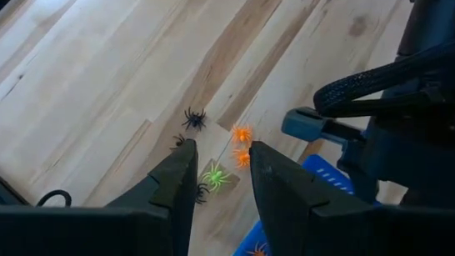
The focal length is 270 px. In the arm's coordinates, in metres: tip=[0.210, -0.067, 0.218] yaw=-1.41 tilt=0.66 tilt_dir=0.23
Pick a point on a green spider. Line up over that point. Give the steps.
Green spider: pixel (213, 176)
Where the gripper would land: (221, 181)
Offset right in the image: about -0.010 m
Offset up in the image: about 0.006 m
Image right, in the arm's axes = (cos(yaw), sin(yaw)) = (cos(-1.41), sin(-1.41)) = (0.160, -0.987)
Image up, in the arm's axes = (-sin(yaw), cos(yaw)) = (0.987, 0.160)
Move = offset right * image right + offset up * image up = -0.010 * (0.160, -0.987) + 0.006 * (0.987, 0.160) = (0.004, 0.011) m
Goal = tip + move = (0.210, -0.067) + (0.004, 0.011) = (0.214, -0.056) m
Distance to move = sqrt(0.004^2 + 0.011^2) = 0.012 m
Lined up already (within 0.02 m)? 0.012 < 0.02, so yes
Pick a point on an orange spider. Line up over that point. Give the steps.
Orange spider: pixel (242, 154)
Where the gripper would land: (221, 181)
Offset right in the image: about 0.025 m
Offset up in the image: about 0.031 m
Image right, in the arm's axes = (cos(yaw), sin(yaw)) = (cos(-1.41), sin(-1.41)) = (0.160, -0.987)
Image up, in the arm's axes = (-sin(yaw), cos(yaw)) = (0.987, 0.160)
Move = offset right * image right + offset up * image up = 0.025 * (0.160, -0.987) + 0.031 * (0.987, 0.160) = (0.035, -0.020) m
Goal = tip + move = (0.210, -0.067) + (0.035, -0.020) = (0.245, -0.087) m
Distance to move = sqrt(0.035^2 + (-0.020)^2) = 0.040 m
Lined up already (within 0.02 m)? 0.040 >= 0.02, so no
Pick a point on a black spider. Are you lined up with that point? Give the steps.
Black spider: pixel (195, 117)
Where the gripper would land: (221, 181)
Offset right in the image: about -0.032 m
Offset up in the image: about 0.081 m
Image right, in the arm's axes = (cos(yaw), sin(yaw)) = (cos(-1.41), sin(-1.41)) = (0.160, -0.987)
Image up, in the arm's axes = (-sin(yaw), cos(yaw)) = (0.987, 0.160)
Move = offset right * image right + offset up * image up = -0.032 * (0.160, -0.987) + 0.081 * (0.987, 0.160) = (0.075, 0.045) m
Goal = tip + move = (0.210, -0.067) + (0.075, 0.045) = (0.285, -0.022) m
Distance to move = sqrt(0.075^2 + 0.045^2) = 0.087 m
Lined up (within 0.02 m)? 0.087 >= 0.02, so no
